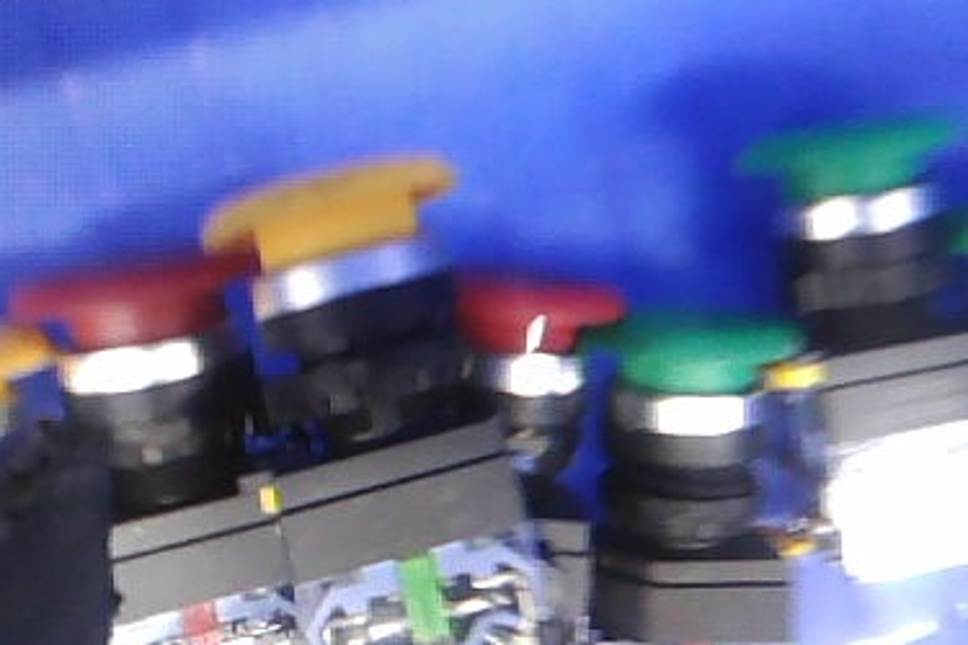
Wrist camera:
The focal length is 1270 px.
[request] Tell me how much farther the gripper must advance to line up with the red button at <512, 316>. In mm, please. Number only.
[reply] 83
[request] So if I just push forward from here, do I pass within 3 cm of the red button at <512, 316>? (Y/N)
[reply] Y.
